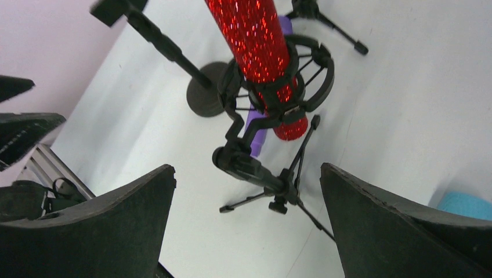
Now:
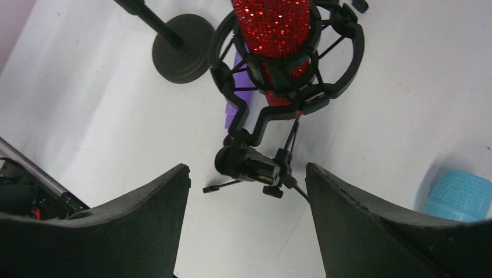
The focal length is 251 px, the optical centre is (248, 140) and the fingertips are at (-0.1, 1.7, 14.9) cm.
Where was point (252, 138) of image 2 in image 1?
[242, 141]
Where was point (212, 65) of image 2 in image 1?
[220, 91]
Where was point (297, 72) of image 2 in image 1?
[282, 93]
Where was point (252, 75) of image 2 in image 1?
[251, 98]
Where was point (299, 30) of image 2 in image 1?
[279, 61]
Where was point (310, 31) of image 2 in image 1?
[288, 62]
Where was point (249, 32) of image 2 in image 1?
[239, 61]
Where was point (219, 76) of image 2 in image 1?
[223, 98]
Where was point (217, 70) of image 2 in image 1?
[223, 94]
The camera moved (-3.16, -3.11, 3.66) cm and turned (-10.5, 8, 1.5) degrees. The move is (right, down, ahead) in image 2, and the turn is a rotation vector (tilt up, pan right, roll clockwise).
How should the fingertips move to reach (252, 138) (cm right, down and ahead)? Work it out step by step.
Match in image 1: (242, 141)
Lens distortion: small
Corrected for the turn = (242, 141) rotated by (10.5, -8, -1.5) degrees = (206, 95)
Parallax in x = 206 - 252 = -46 px
Pixels from centre = 206 - 248 = -42 px
Depth = (focal length * move right - pixels from centre * move ahead) / parallax = (251 * (-3.16) - (-42) * 3.66) / (-46) = (-793.16 - (-153.72)) / (-46) = -639.44 / (-46) = 13.9 cm
Right of the camera = (x - centre x) * depth / focal length = (252 - 248) * 13.9 / 251 = 0.2 cm
Down from the camera = (y - centre y) * depth / focal length = (138 - 140) * 13.9 / 251 = -0.1 cm
Offset = (right, down, depth) - fingertips = (0.2, -0.1, 13.9) - (-0.1, 1.7, 14.9) = (0.3, -1.8, -1.0) cm
Between the fingers? no
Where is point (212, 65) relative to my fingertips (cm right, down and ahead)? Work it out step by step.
Match in image 1: (220, 91)
Lens distortion: small
Corrected for the turn = (220, 91) rotated by (10.5, -8, -1.5) degrees = (179, 40)
Parallax in x = 179 - 212 = -33 px
Pixels from centre = 179 - 248 = -69 px
Depth = (focal length * move right - pixels from centre * move ahead) / parallax = (251 * (-3.16) - (-69) * 3.66) / (-33) = (-793.16 - (-252.54)) / (-33) = -540.62 / (-33) = 16.4 cm
Right of the camera = (x - centre x) * depth / focal length = (212 - 248) * 16.4 / 251 = -2.4 cm
Down from the camera = (y - centre y) * depth / focal length = (65 - 140) * 16.4 / 251 = -4.9 cm
Offset = (right, down, depth) - fingertips = (-2.4, -4.9, 16.4) - (-0.1, 1.7, 14.9) = (-2.3, -6.6, 1.5) cm
Between the fingers? no
